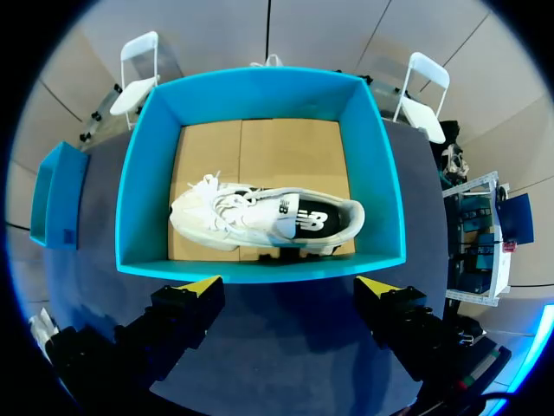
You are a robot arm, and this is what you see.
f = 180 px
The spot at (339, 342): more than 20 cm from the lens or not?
Yep.

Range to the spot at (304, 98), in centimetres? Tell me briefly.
Roughly 29.1 cm.

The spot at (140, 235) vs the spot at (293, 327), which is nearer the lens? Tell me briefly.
Should be the spot at (140, 235).

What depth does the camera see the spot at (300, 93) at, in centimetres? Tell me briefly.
The camera is 27.8 cm from the spot at (300, 93).

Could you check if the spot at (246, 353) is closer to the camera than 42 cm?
Yep.

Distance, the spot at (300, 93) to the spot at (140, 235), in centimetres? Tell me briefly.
Looks like 35.7 cm.

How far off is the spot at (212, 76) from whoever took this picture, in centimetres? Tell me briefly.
Approximately 21.2 cm.

